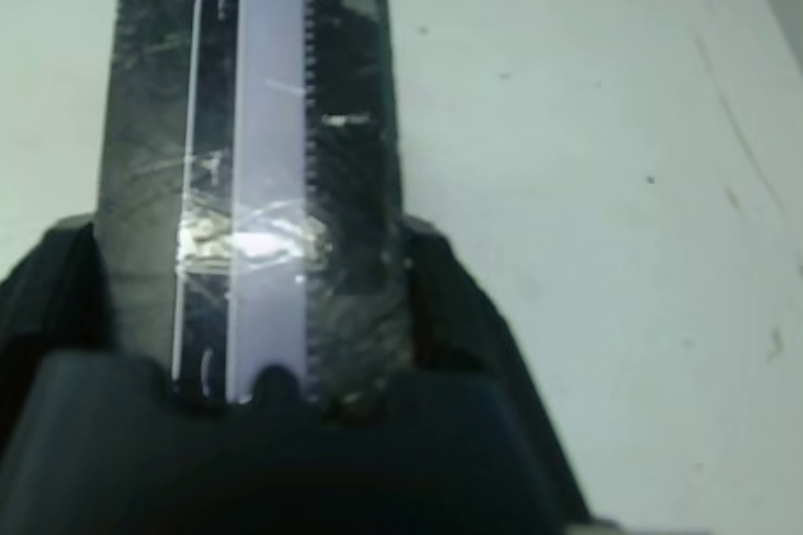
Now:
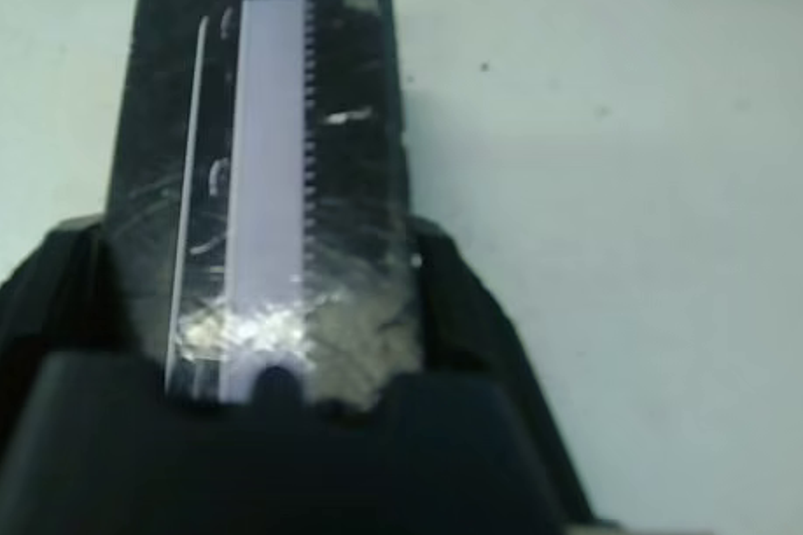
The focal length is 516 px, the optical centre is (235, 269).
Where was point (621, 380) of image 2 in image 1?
[486, 235]
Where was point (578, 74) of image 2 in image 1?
[475, 37]
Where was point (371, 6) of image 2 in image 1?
moved
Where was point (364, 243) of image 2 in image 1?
moved
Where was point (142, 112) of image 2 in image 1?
moved
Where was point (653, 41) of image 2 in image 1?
[528, 23]
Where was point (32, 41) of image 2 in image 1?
out of view
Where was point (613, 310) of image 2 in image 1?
[484, 192]
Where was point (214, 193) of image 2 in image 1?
moved
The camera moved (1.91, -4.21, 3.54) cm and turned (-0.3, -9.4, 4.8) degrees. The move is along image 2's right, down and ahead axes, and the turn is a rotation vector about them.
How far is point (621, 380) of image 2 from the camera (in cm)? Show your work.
In image 1: (486, 235)
Lens distortion: small
Without the rotation = (486, 235) rotated by (0.3, 9.4, -4.8) degrees = (597, 202)
Disparity in y = 202 − 380 = -178 px
Pixels from centre = 202 − 269 = -67 px
Depth = (focal length × move down − pixels from centre × move ahead) ÷ disparity = (516 × (-4.21) − (-67) × 3.54) ÷ (-178) = (-2172.36 − (-237.18)) ÷ (-178) = -1935.18 ÷ (-178) = 10.9 cm
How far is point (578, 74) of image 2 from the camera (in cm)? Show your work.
In image 1: (475, 37)
Lens distortion: small
Without the rotation = (475, 37) rotated by (0.3, 9.4, -4.8) degrees = (565, -13)
Disparity in y = -13 − 74 = -87 px
Pixels from centre = -13 − 269 = -282 px
Depth = (focal length × move down − pixels from centre × move ahead) ÷ disparity = (516 × (-4.21) − (-282) × 3.54) ÷ (-87) = (-2172.36 − (-998.28)) ÷ (-87) = -1174.08 ÷ (-87) = 13.5 cm
